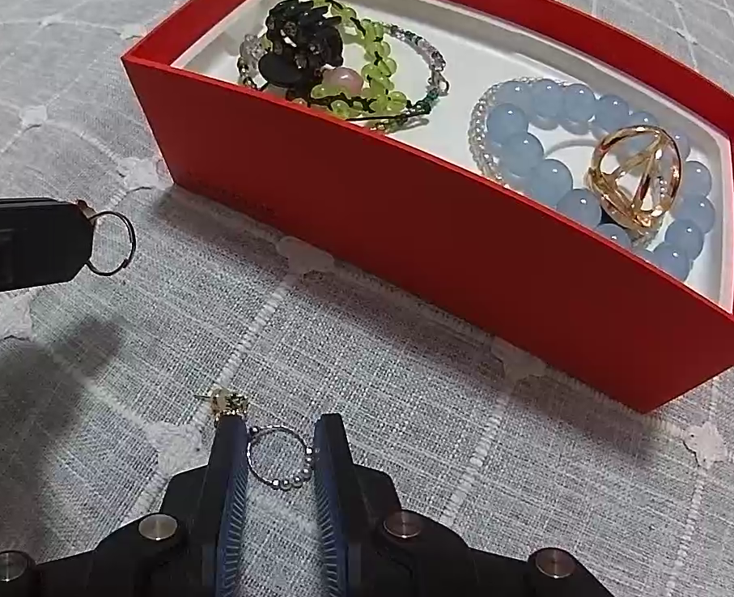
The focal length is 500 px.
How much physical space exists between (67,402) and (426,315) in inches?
4.18

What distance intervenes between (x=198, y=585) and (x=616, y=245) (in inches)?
3.82

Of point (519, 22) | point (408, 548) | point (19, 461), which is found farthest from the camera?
point (519, 22)

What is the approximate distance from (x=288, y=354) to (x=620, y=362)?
9.0cm

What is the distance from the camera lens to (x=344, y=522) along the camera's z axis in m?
0.082

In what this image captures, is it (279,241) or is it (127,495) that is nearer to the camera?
(127,495)

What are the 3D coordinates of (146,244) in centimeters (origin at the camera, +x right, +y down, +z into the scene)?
(-7.0, -1.8, 14.8)

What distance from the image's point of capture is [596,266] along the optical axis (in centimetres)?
9.8

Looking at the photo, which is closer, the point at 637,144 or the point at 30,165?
the point at 637,144

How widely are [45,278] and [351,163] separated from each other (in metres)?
0.072

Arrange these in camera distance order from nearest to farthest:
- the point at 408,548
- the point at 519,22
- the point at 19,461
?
the point at 408,548, the point at 19,461, the point at 519,22

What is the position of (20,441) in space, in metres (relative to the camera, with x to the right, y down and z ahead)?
(-0.096, 0.041, 0.111)

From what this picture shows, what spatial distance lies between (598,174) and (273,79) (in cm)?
9.2

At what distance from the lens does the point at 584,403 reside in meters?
0.133

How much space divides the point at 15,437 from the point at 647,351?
6.73 inches

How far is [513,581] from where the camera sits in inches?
2.80

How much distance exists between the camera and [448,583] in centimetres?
6.6

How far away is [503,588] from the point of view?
0.070 meters

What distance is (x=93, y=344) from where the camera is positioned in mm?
129

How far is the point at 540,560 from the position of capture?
0.072 metres

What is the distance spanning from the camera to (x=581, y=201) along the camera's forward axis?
0.115 meters

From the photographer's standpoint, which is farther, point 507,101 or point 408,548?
point 507,101

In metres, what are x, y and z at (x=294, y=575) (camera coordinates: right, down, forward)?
(-0.015, 0.067, 0.106)
